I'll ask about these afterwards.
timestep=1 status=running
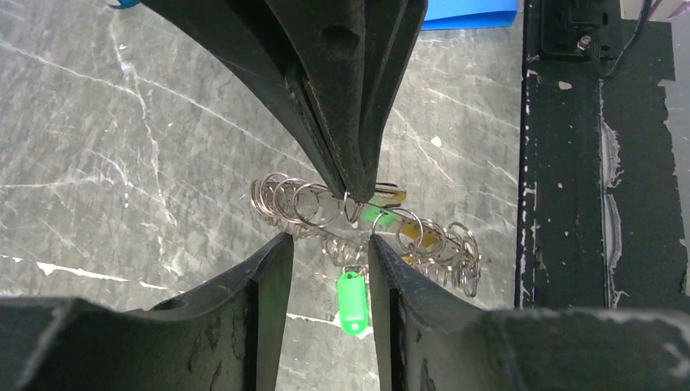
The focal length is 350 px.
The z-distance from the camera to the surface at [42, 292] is 323 mm.
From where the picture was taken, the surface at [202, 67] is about 390 mm away.
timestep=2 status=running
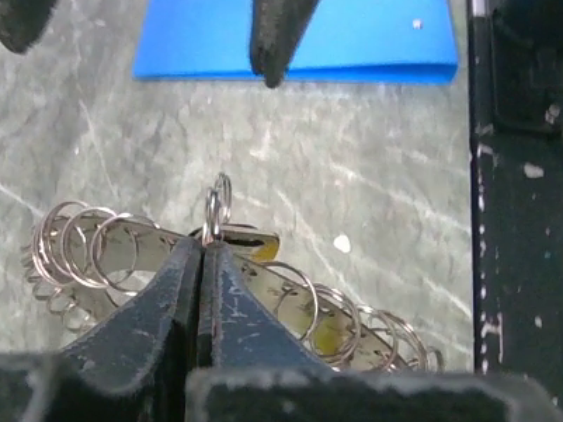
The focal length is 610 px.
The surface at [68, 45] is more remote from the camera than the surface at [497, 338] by 119 mm.
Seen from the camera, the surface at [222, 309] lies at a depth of 98 mm.
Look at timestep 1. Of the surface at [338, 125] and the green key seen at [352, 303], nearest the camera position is the surface at [338, 125].
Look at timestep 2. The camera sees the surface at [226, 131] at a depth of 400 mm.
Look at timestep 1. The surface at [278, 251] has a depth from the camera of 119 mm.
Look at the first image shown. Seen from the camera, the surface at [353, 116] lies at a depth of 99 mm.
